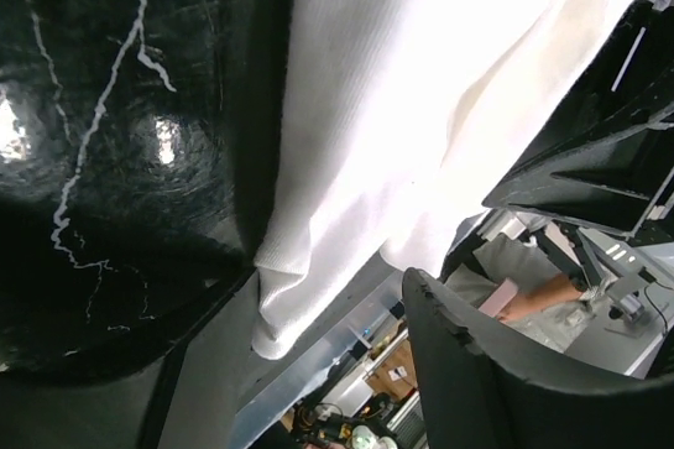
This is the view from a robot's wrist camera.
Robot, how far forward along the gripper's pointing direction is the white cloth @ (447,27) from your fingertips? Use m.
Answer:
Approx. 0.014 meters.
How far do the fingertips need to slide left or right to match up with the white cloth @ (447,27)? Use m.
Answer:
Just about 0.027 meters to the right.
